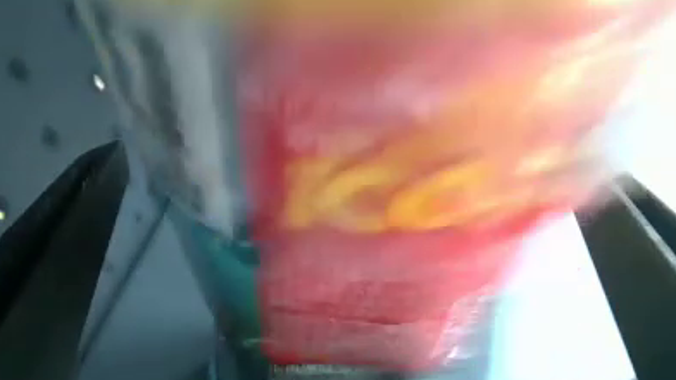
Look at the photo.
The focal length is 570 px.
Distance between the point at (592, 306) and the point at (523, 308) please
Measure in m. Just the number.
0.032
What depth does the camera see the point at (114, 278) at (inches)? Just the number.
8.1
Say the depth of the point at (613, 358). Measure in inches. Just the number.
9.4
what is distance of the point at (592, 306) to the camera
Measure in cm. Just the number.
25.4
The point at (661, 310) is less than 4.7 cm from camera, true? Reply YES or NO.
NO
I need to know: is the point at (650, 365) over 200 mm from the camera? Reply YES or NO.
NO
